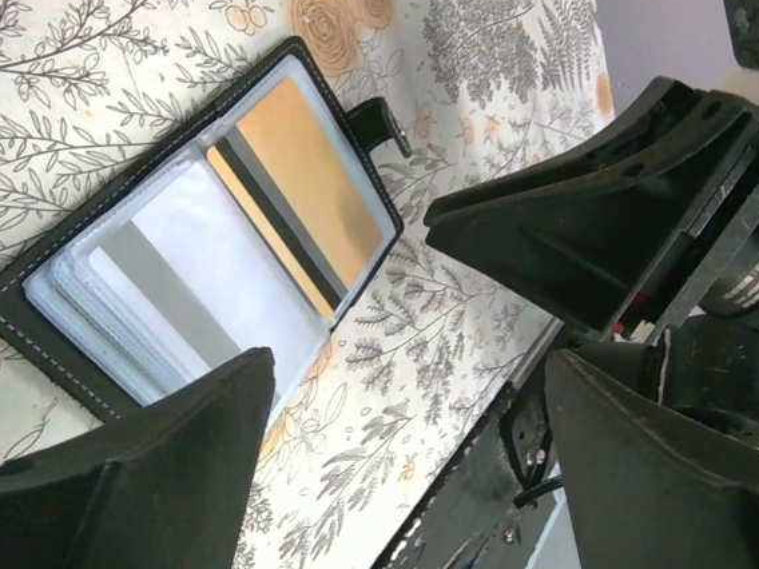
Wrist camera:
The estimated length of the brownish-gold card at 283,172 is 85 mm.
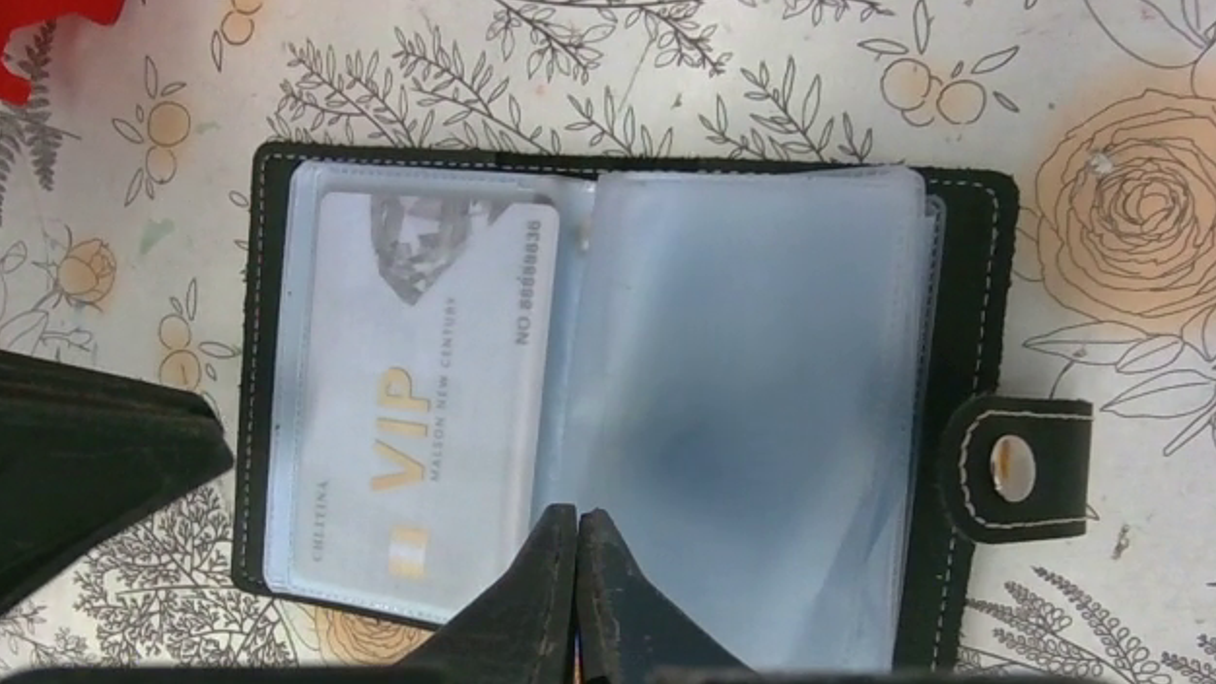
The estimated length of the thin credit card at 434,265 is 89 mm.
